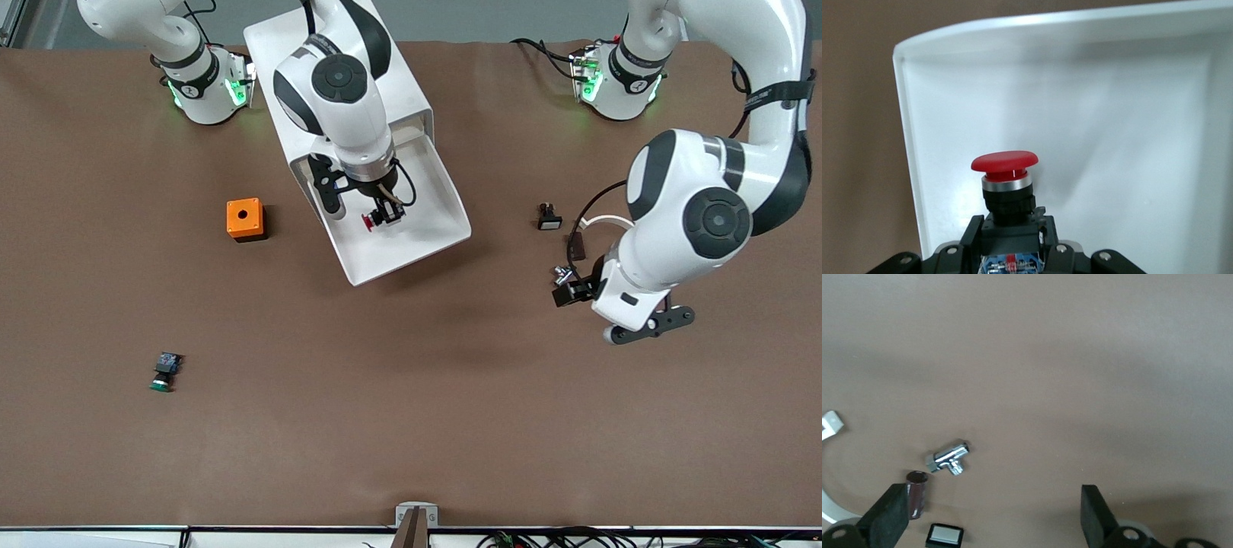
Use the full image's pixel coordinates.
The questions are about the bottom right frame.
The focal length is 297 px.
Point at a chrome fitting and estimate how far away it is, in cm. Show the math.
Pixel: (949, 457)
Opposite edges: (945, 449), (954, 475)
Apparent span = √((954 − 945)² + (475 − 449)²) = 28 px
Physical span ≈ 3.8 cm
Distance from the camera = focal length × physical span ÷ apparent span = 297 × 3.8 ÷ 28 = 40.3 cm
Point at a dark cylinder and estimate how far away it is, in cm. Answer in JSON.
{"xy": [916, 492], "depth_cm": 40.3}
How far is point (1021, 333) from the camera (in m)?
0.371
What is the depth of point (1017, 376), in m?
0.386
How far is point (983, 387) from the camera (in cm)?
38.9
